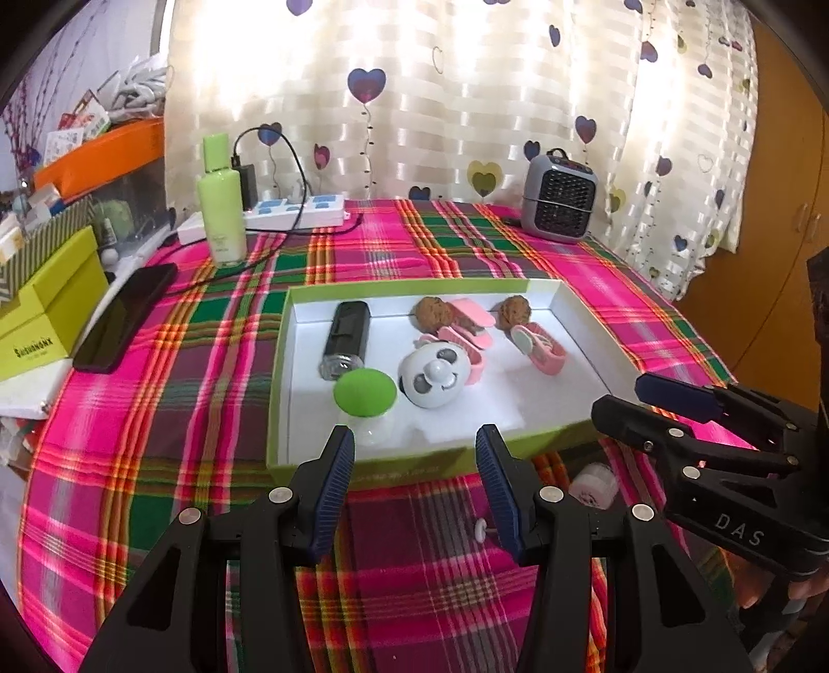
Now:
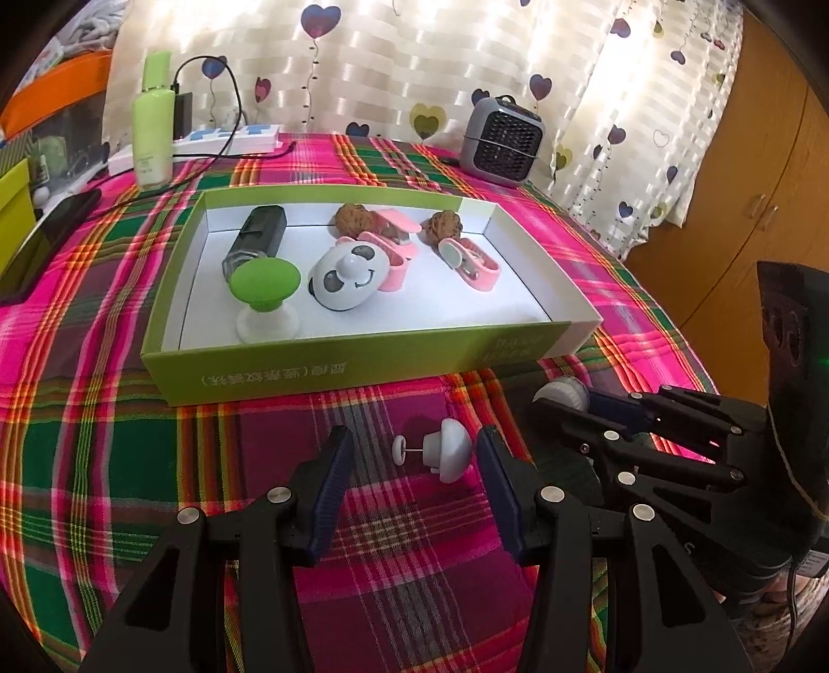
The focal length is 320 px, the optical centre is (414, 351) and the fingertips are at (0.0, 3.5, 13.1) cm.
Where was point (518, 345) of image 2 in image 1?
[582, 434]
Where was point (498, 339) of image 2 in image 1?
[565, 433]
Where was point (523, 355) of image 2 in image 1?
[586, 439]
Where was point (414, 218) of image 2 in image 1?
[487, 304]
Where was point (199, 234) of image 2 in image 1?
[291, 330]
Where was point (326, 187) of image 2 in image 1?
[404, 280]
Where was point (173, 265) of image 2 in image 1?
[278, 369]
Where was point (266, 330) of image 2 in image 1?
[365, 430]
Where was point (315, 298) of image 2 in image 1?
[405, 395]
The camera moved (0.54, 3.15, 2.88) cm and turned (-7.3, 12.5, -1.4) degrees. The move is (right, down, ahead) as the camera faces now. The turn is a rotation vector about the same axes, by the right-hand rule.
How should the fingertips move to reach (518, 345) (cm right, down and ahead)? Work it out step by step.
In image 1: (582, 434)
Lens distortion: too large to triangulate
Estimated depth ≈ 16.2 cm
Right of the camera ≈ 5.5 cm
Down from the camera ≈ -0.4 cm
From the fingertips = (right, down, depth) - fingertips = (5.5, -0.4, 16.2) - (0.0, 3.5, 13.1) = (5.5, -3.9, 3.1) cm
Between the fingers? no
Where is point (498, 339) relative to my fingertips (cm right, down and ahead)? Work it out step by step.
In image 1: (565, 433)
Lens distortion: too large to triangulate
Estimated depth ≈ 15.0 cm
Right of the camera = (x - centre x) × depth / focal length = (498 - 414) × 15.0 / 320 = 3.9 cm
Down from the camera = (y - centre y) × depth / focal length = (339 - 351) × 15.0 / 320 = -0.6 cm
From the fingertips = (right, down, depth) - fingertips = (3.9, -0.6, 15.0) - (0.0, 3.5, 13.1) = (3.9, -4.1, 1.9) cm
Between the fingers? no
